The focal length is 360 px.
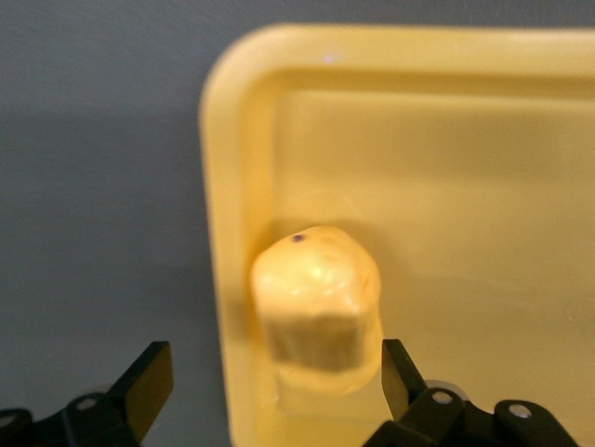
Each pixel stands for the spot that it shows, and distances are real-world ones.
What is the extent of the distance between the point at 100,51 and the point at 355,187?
0.444 ft

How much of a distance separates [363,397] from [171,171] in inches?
7.20

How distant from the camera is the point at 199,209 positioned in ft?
0.639

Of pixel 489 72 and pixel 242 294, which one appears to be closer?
pixel 489 72

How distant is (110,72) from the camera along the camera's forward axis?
0.557 ft

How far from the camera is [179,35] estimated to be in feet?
0.526

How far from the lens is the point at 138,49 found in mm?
164

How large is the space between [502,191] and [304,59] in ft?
0.361

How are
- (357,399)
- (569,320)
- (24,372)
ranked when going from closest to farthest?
(569,320) → (357,399) → (24,372)

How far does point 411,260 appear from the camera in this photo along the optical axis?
189 mm

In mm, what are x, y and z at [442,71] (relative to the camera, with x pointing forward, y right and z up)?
(142, 57, 62)

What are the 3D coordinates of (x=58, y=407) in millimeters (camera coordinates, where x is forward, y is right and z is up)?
(275, -186, -138)

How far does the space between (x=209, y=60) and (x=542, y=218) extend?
174 millimetres

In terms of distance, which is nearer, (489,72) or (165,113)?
(489,72)

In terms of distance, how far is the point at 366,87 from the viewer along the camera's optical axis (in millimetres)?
155

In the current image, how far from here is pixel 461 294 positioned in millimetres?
195

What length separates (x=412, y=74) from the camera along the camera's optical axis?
5.75 inches

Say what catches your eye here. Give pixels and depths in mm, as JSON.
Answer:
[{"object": "yellow-tan potato", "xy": [316, 304], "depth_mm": 155}, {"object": "tray", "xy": [466, 168], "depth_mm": 167}]
